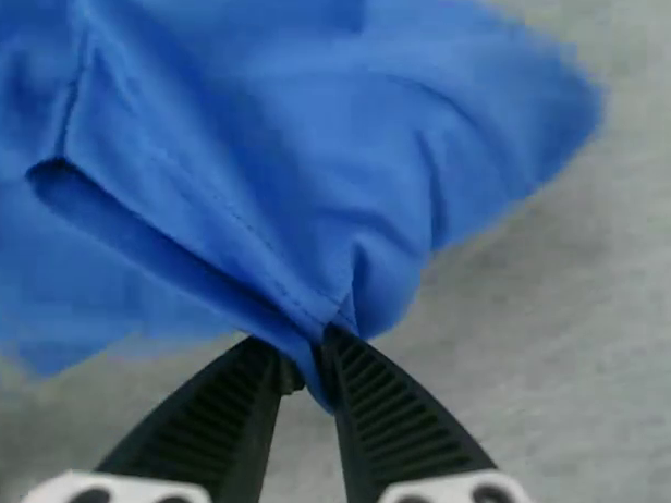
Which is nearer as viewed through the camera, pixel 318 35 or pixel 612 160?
pixel 318 35

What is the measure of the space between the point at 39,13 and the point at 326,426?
21.9 centimetres

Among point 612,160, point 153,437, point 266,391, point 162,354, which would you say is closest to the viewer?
point 153,437

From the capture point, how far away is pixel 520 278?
0.257 meters

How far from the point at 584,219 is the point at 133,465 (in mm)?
246

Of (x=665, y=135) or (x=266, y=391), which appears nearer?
(x=266, y=391)

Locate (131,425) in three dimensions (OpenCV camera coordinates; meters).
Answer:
(-0.097, 0.083, 0.236)

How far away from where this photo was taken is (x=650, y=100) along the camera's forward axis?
0.804ft

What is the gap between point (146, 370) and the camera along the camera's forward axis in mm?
229

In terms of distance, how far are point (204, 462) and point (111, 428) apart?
0.588 ft

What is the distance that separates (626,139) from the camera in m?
0.248

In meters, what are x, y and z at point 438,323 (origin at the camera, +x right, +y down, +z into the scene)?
(0.054, 0.038, 0.254)

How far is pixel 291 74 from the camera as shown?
0.629 ft

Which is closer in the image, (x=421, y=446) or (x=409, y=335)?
(x=421, y=446)

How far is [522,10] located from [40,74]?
199 millimetres

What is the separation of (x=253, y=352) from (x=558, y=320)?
0.687 feet

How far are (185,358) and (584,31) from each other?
239mm

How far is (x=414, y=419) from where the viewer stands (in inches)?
3.68

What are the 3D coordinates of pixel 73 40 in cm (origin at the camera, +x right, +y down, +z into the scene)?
(-9.4, -7.6, 17.9)

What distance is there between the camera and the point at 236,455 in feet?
0.285

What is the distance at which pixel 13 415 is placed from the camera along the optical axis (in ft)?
0.730

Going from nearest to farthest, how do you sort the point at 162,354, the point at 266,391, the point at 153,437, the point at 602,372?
the point at 153,437 < the point at 266,391 < the point at 162,354 < the point at 602,372

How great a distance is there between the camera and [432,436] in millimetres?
89
